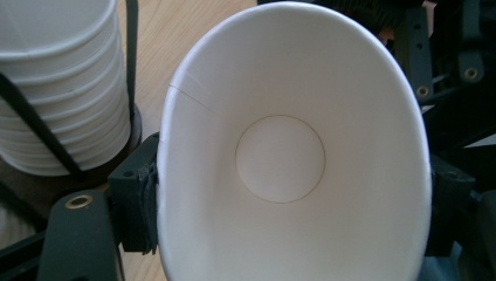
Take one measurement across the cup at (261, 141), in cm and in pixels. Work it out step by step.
Physical size ≈ 7.3 cm
Endpoints: (160, 141), (426, 141)
Apparent size = 426 - 160 = 266 px
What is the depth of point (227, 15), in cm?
35.5
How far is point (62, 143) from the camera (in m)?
0.147
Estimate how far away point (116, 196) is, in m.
0.066
